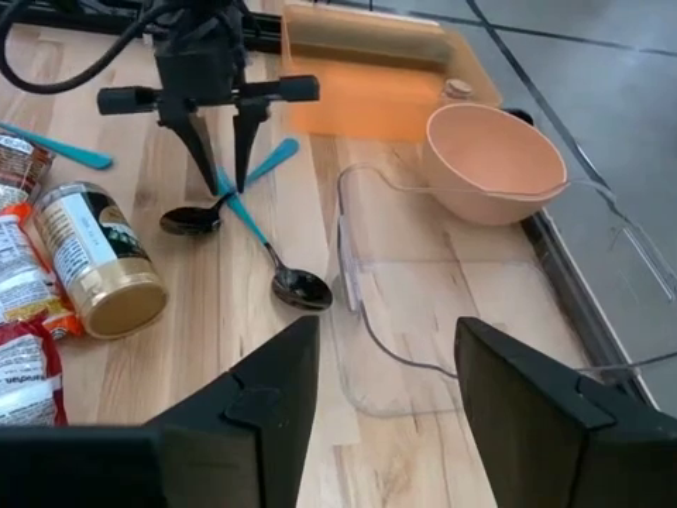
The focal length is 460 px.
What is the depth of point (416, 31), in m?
0.66
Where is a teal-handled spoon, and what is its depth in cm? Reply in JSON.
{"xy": [299, 288], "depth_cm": 37.2}
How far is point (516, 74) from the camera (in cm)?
265.7
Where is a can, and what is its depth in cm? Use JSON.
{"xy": [109, 277], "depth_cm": 30.1}
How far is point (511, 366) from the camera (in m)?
0.08
